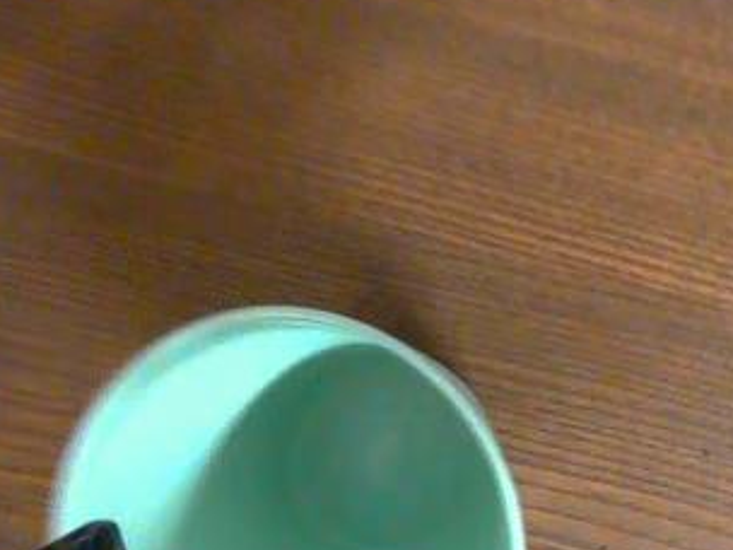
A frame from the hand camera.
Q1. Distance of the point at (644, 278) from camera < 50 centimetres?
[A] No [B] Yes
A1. B

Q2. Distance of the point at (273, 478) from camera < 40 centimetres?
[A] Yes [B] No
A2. A

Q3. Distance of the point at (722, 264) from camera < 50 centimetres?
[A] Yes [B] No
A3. A

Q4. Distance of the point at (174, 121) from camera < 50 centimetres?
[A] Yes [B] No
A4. A

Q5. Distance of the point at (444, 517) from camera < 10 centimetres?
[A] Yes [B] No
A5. B

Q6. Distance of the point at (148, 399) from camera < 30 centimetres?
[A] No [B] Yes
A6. B

